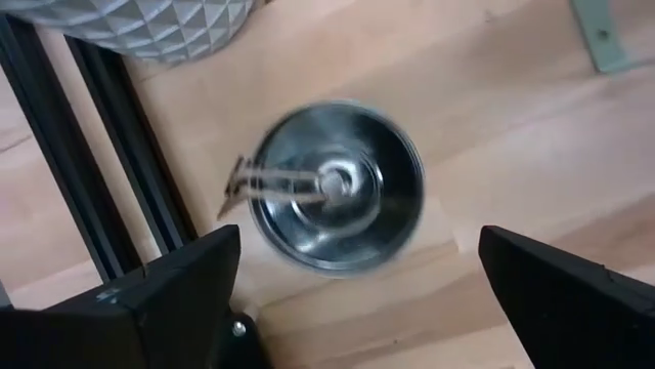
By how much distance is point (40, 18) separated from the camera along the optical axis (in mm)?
141

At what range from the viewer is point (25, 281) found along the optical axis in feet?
0.918

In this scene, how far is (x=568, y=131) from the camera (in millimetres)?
215

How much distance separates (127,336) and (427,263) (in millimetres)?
211

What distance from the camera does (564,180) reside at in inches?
8.62

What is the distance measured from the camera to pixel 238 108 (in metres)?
0.242

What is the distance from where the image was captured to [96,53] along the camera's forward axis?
0.230 meters

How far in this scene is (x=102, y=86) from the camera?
23.3cm

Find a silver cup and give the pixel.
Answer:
(336, 189)

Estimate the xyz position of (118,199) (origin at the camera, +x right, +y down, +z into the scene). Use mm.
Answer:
(-167, 10, 259)

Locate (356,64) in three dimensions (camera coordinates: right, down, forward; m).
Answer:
(0.018, -0.084, 0.227)

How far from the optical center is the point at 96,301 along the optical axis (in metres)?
0.060

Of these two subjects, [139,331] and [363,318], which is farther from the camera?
[363,318]

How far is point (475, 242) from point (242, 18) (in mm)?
223

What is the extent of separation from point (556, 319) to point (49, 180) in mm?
341

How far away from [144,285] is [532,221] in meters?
0.237

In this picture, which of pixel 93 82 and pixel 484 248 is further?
pixel 93 82
